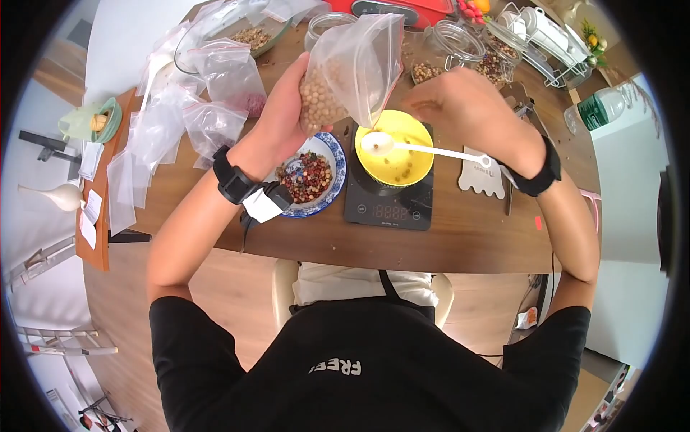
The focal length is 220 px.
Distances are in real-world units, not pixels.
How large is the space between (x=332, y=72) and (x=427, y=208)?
25.5cm

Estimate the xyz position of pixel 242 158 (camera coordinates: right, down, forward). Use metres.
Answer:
(-0.100, -0.066, 0.213)

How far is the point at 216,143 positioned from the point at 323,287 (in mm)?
352

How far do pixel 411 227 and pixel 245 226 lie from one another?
0.824 feet

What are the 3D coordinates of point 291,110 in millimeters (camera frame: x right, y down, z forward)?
(-48, -116, 208)

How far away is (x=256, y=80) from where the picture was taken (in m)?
0.285

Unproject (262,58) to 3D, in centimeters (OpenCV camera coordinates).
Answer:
(-15.7, -34.4, 35.5)

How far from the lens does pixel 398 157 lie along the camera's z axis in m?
0.339

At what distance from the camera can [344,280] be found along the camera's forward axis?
46.6 centimetres

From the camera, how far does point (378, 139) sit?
0.335 metres

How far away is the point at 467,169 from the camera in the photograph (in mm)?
356

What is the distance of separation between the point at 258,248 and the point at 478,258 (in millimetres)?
407

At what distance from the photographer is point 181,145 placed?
0.343 metres

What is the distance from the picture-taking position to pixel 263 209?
0.250 meters

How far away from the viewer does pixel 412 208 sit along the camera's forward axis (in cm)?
34.0

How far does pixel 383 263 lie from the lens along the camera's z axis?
358 millimetres

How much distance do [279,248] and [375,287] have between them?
22.0cm

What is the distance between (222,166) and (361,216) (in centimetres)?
21.6
